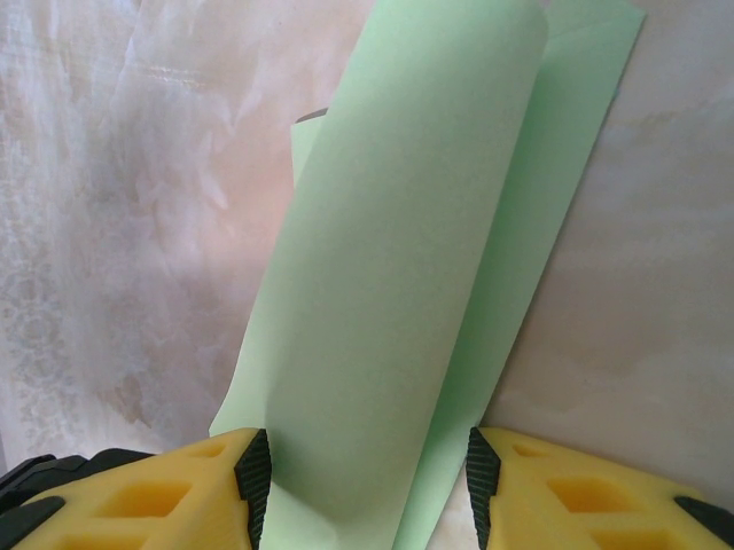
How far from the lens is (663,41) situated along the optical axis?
0.211 ft

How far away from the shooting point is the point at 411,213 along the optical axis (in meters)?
0.08

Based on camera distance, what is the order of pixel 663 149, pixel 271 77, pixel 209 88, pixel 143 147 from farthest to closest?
pixel 143 147 > pixel 209 88 > pixel 271 77 > pixel 663 149

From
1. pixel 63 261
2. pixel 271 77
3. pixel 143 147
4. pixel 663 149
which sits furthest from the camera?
pixel 63 261

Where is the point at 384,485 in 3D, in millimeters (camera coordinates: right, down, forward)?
(4, 43, 94)

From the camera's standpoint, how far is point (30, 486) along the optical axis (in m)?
0.14

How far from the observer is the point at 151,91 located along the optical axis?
172 mm

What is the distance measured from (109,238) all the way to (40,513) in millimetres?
191

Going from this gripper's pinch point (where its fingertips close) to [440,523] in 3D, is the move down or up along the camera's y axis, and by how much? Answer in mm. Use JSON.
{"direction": "down", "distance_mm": 22}

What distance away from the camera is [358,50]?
0.290ft

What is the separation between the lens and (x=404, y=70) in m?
0.08

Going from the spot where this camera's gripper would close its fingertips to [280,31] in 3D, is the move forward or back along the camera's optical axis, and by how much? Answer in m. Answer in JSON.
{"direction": "forward", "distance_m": 0.025}

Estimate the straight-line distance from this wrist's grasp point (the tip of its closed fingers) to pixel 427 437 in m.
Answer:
0.02

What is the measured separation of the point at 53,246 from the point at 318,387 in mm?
286

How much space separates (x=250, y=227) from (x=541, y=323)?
0.304 feet

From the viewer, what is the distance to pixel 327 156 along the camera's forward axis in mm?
90

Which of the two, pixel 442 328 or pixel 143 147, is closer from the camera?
pixel 442 328

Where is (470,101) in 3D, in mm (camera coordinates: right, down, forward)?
(17, -30, 74)

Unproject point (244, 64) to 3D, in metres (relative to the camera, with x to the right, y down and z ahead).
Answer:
(-0.036, -0.063, 0.131)

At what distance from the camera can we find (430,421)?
95 mm

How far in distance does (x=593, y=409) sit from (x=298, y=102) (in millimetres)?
98

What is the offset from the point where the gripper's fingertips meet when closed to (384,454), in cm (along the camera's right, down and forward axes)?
(0.3, 0.0, -0.2)

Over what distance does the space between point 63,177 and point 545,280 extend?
281 mm

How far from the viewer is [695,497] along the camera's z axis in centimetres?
6.4

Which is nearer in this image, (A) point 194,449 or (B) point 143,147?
(A) point 194,449

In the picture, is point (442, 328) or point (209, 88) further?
point (209, 88)

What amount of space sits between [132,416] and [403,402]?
204 millimetres
